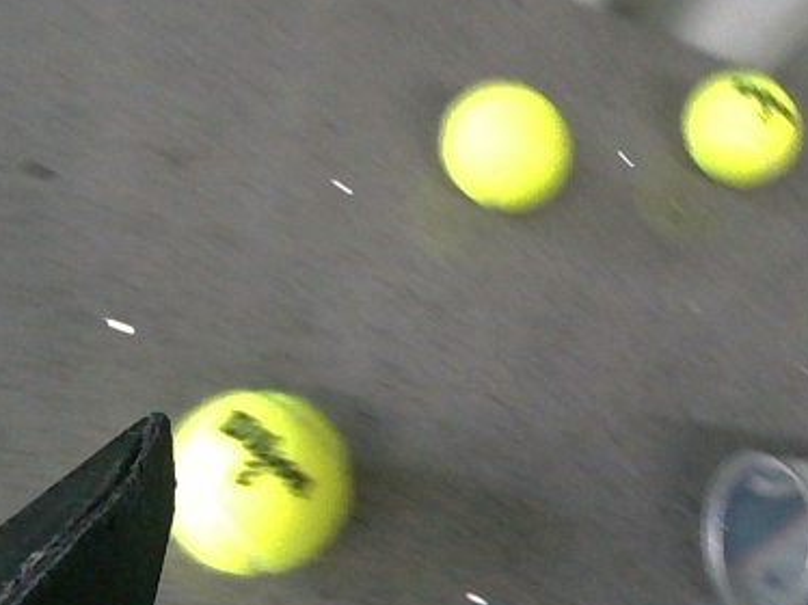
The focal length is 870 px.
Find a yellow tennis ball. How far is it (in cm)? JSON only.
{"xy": [506, 139], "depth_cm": 45.7}
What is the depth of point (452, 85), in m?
0.548
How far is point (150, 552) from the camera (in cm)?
9.4
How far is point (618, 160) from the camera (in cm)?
55.8
